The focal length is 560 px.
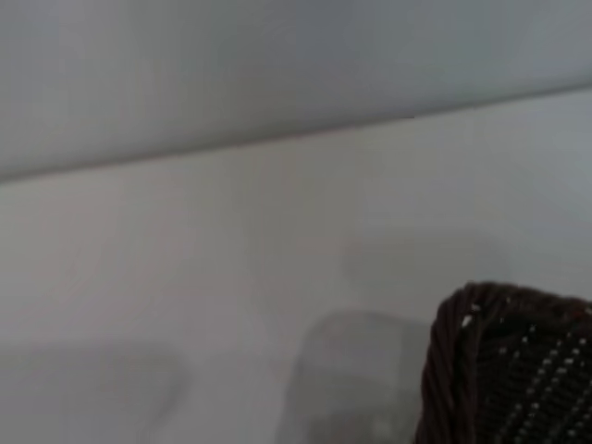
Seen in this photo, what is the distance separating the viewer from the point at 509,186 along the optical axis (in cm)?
34.1

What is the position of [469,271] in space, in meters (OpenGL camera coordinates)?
(0.097, -0.025, -0.306)

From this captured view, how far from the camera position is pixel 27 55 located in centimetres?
26.1

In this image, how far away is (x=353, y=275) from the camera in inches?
12.18

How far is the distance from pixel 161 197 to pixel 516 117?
236mm

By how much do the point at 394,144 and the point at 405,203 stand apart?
0.159ft

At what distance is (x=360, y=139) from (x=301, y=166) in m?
0.048

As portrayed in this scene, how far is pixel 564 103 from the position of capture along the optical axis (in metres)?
0.386

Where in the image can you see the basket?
[508, 370]

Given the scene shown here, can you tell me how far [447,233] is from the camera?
0.322 meters

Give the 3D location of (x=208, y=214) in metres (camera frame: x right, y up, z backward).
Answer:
(-0.046, 0.006, -0.318)

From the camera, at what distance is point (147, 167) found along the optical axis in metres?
0.328

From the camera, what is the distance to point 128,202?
314mm

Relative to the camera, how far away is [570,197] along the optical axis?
338 millimetres

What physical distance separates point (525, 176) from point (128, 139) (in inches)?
9.37
